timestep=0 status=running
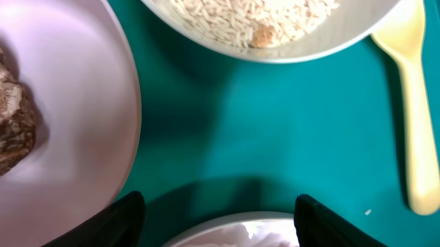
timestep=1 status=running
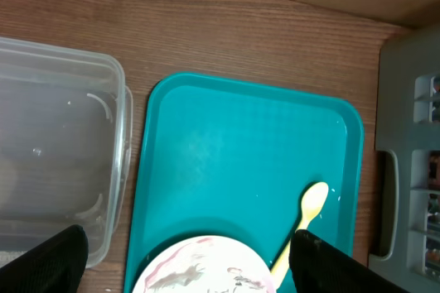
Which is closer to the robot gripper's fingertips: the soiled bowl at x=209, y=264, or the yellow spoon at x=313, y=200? soiled bowl
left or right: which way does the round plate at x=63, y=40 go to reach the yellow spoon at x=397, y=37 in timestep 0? right
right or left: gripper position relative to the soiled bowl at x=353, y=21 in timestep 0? left
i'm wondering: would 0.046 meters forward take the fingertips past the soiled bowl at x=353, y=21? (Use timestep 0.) yep
